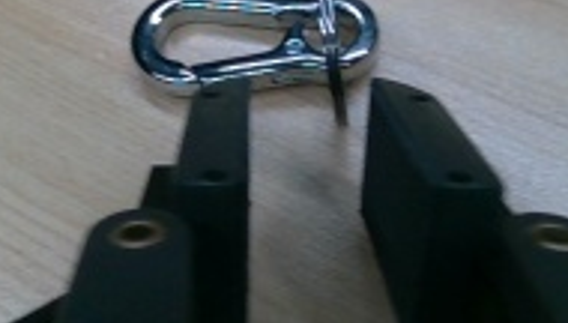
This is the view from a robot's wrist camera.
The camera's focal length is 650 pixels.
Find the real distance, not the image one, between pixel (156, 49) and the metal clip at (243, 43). 0.02 meters
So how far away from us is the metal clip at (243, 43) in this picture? 0.13 meters
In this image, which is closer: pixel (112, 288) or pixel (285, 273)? pixel (112, 288)
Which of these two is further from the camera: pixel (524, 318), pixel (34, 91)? pixel (34, 91)
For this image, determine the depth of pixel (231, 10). 0.13 meters
